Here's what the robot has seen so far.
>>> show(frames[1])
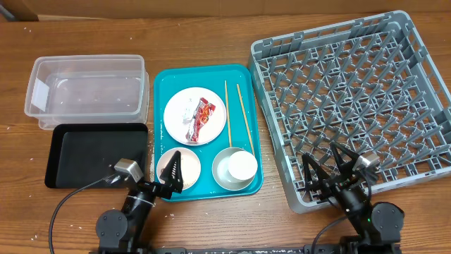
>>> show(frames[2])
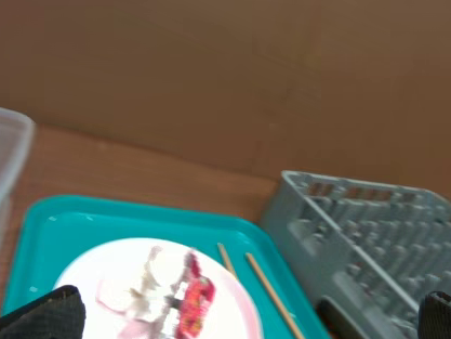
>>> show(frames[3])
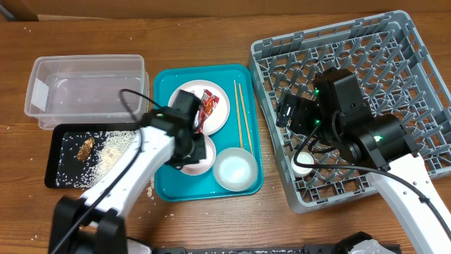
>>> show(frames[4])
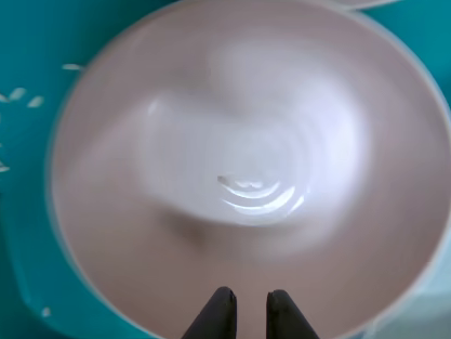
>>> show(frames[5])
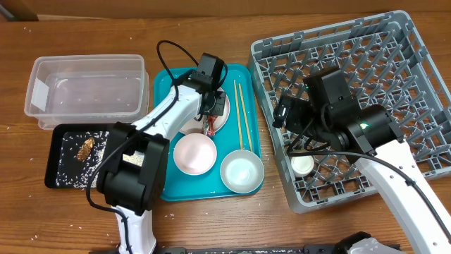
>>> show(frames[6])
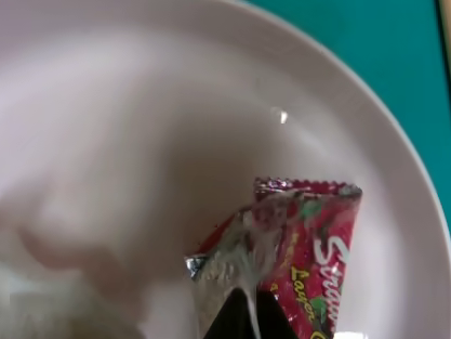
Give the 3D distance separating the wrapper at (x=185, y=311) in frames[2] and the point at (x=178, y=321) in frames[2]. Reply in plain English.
About 0.6 inches apart.
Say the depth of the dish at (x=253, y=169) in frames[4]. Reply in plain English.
About 5.8 inches from the camera.
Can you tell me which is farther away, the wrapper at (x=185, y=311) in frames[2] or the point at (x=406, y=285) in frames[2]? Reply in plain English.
The more distant is the point at (x=406, y=285) in frames[2].
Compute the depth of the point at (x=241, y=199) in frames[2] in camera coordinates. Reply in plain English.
The point at (x=241, y=199) in frames[2] sits about 23.8 inches away.
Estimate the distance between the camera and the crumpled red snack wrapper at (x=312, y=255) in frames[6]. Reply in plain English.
Around 3.8 inches.
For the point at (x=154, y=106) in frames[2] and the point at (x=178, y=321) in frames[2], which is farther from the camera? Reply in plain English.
The point at (x=154, y=106) in frames[2] is farther.
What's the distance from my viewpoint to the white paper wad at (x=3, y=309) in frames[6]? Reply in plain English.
Somewhere near 4.1 inches.
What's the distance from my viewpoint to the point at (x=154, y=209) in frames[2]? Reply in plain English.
About 17.8 inches.
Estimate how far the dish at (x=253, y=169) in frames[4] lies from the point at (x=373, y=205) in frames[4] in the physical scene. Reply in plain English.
Approximately 2.0 inches.
